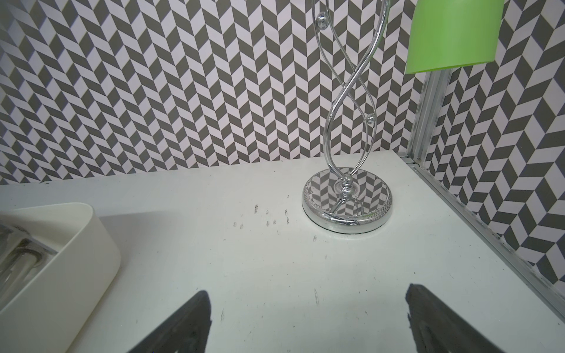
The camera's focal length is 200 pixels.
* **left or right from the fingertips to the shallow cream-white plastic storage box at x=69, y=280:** Left
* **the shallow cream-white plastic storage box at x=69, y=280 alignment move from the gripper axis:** 201 millimeters to the left; 65 millimeters down
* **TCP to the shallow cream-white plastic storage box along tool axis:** 58 millimeters
